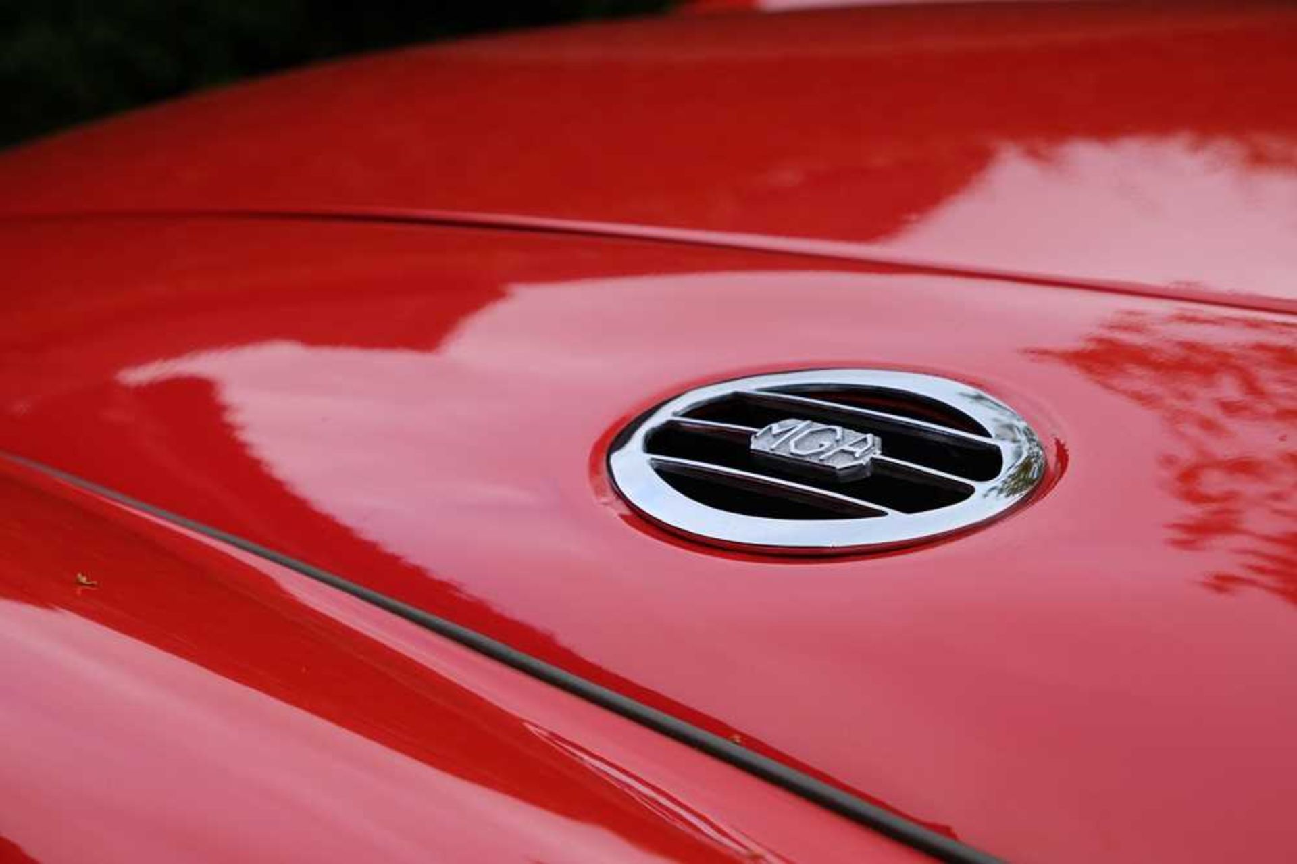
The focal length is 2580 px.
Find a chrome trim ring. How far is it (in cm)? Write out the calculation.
Location: (850, 509)
Endpoints: (608, 470), (1044, 458)
Apparent size = sqrt((1044 - 608)^2 + (470 - 458)^2) = 436 px
Real size ≈ 15.5 cm
Distance = focal length * real size / apparent size = 2580 * 15.5 / 436 = 91.7 cm
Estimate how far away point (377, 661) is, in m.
0.881
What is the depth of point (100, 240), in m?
1.224
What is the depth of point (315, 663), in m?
0.879
